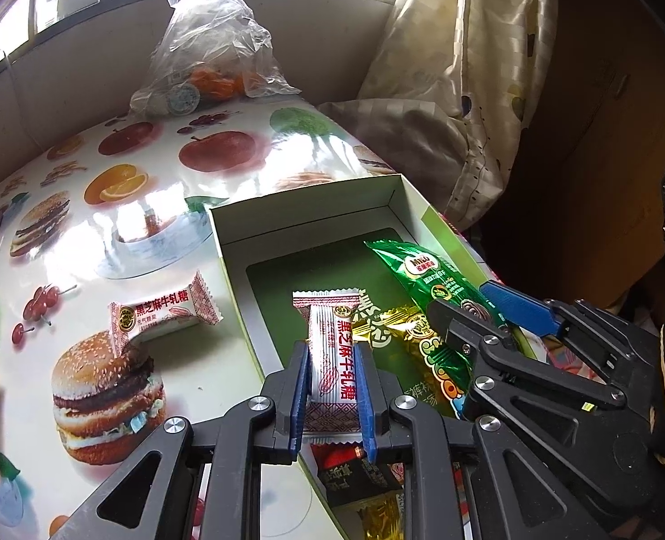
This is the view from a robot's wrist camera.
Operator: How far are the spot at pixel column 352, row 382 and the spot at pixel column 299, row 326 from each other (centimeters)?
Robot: The distance separating the spot at pixel column 352, row 382 and the spot at pixel column 299, row 326 is roughly 6.5cm.
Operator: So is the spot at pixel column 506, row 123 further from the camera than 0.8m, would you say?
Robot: No.
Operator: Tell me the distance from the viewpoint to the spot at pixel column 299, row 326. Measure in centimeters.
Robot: Measured from the camera, the spot at pixel column 299, row 326 is 15.9cm away.
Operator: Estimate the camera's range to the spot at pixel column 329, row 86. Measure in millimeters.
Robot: In this image, the depth of the spot at pixel column 329, row 86 is roughly 516mm.
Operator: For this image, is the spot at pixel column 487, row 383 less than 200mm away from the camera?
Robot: Yes.
